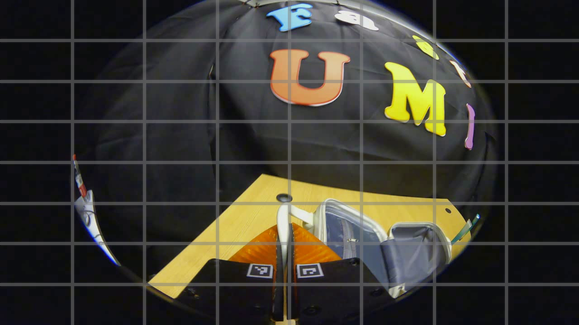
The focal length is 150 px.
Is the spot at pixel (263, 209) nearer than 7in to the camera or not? no
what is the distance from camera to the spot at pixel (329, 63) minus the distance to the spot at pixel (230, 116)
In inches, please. -5.2in
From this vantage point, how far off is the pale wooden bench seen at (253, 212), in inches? 13.7in
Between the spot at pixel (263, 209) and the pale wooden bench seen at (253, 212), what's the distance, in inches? 1.2in
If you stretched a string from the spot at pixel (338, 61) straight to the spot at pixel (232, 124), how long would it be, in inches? 20.0in
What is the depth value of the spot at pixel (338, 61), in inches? 14.7in
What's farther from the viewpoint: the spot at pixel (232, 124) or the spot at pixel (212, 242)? the spot at pixel (232, 124)
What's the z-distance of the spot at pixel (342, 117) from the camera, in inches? 17.5in
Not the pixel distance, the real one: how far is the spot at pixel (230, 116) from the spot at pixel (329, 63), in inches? 17.9in
